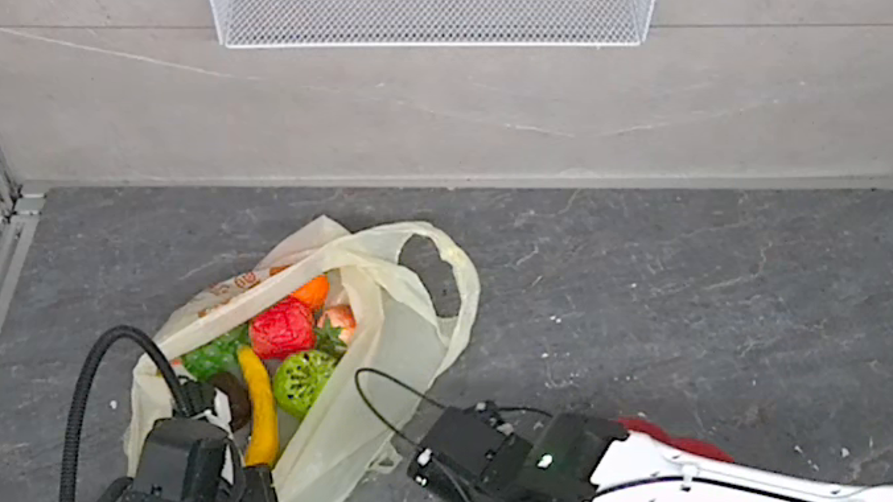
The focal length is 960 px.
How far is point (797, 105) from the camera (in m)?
1.168
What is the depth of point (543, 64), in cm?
112.0
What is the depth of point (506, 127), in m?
1.197
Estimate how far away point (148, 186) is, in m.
1.232
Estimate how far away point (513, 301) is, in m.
1.118
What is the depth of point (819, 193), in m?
1.233
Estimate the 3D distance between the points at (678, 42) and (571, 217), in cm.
24.3
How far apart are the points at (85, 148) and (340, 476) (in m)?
0.578
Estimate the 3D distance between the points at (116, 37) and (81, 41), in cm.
4.5
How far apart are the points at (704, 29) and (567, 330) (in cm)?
37.1
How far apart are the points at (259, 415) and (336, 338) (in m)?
0.115
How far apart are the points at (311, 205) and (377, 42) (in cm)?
30.7
